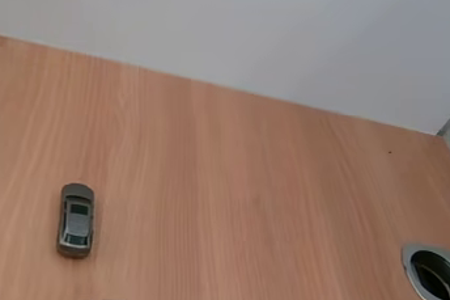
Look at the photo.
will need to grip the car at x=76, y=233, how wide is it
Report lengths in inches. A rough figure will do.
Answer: around 1 in
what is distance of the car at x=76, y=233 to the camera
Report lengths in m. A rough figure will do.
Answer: around 0.37 m
